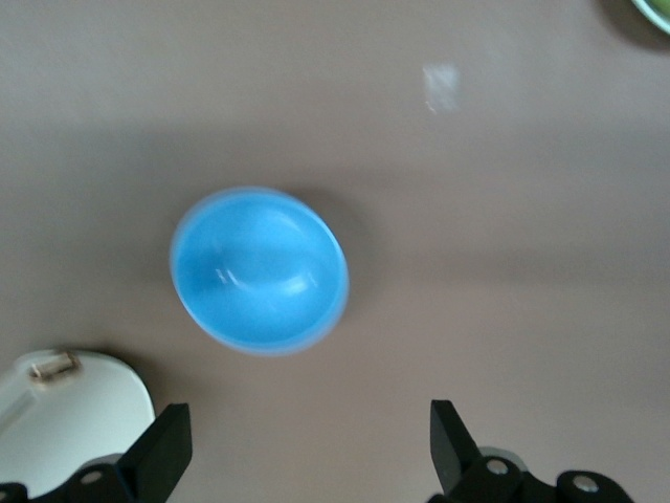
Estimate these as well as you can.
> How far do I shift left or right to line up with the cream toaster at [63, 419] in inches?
It comes to 8.2 inches left.
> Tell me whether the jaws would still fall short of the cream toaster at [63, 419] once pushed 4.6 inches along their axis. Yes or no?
yes
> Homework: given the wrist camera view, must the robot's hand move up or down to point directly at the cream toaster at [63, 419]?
Move down in the image.
